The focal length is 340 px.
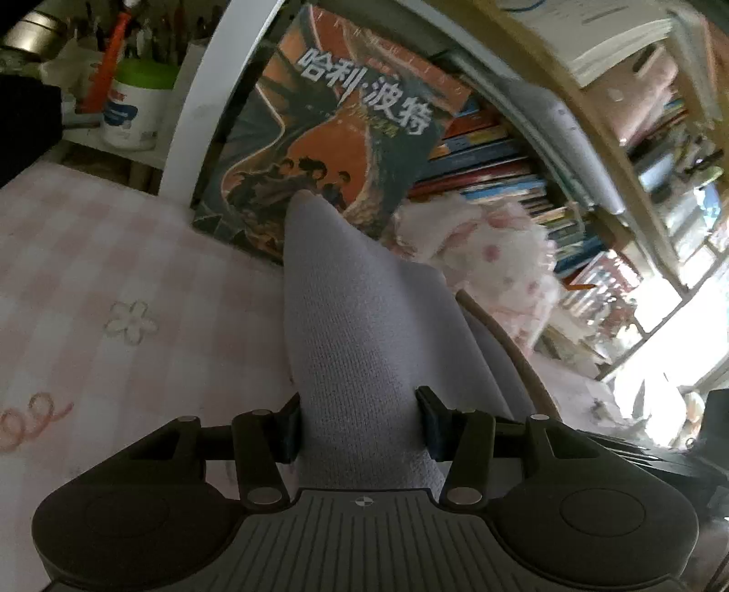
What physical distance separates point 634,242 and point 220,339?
72.1 cm

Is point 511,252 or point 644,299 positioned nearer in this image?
point 511,252

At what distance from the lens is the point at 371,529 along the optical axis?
0.168 feet

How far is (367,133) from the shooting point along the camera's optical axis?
261 millimetres

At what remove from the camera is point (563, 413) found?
464 millimetres

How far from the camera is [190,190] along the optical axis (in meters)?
0.28

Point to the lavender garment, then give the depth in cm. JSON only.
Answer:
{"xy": [360, 346], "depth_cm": 13.6}

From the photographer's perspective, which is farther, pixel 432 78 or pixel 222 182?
pixel 222 182

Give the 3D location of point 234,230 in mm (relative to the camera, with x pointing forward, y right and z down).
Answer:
(294, -122, -77)

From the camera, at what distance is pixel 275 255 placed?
12.16 inches

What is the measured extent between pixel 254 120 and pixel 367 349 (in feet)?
0.76

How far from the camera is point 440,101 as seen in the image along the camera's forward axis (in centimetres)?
24.9

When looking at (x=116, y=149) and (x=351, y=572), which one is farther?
(x=116, y=149)

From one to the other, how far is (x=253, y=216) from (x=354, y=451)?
9.62 inches

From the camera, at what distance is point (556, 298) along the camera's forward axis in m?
0.38

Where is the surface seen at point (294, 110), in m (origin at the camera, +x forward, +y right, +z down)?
(0.247, -0.060, -0.172)

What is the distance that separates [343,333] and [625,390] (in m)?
1.18

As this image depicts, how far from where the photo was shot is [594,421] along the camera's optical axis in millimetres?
518
